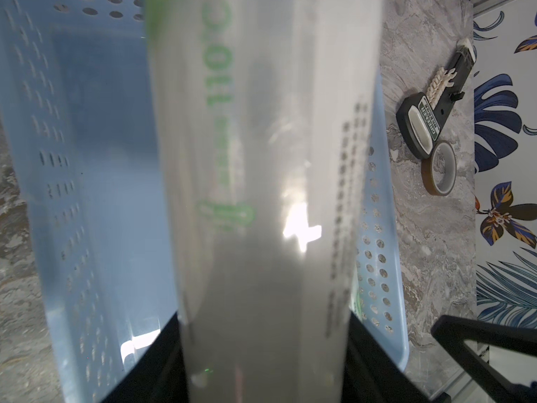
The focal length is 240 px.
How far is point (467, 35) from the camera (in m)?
0.489
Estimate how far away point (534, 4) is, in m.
0.489
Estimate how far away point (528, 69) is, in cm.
50.2
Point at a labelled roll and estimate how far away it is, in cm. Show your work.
Position in the image: (442, 150)
Endpoints: (438, 141), (438, 195)
Size in the image = 195 − 141 = 54 px
Actual size ≈ 8.6 cm
Depth = focal length × actual size / size in the image = 240 × 8.6 / 54 = 38.2 cm
